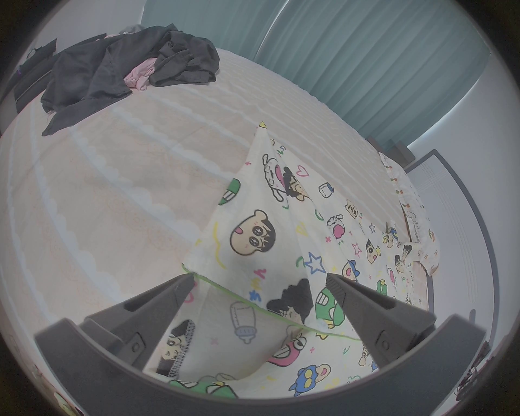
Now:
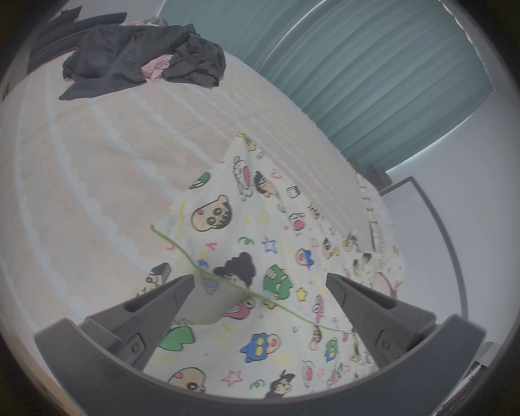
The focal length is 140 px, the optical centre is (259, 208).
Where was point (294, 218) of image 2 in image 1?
[333, 223]
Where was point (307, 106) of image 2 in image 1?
[313, 88]
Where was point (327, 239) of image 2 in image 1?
[369, 240]
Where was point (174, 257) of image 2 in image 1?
[197, 309]
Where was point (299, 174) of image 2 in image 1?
[326, 165]
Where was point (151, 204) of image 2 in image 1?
[153, 247]
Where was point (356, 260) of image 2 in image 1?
[397, 255]
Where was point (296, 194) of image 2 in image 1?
[330, 192]
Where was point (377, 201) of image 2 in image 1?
[405, 182]
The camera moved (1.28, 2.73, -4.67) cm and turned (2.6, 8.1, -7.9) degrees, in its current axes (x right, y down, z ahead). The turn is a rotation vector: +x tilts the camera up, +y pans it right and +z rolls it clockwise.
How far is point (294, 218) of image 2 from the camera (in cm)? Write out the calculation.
Match in image 1: (333, 223)
Lens distortion: too large to triangulate
Depth by eye ~ 26.3 cm
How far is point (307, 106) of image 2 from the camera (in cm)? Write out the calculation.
Match in image 1: (313, 88)
Lens distortion: too large to triangulate
Depth by eye ~ 108.3 cm
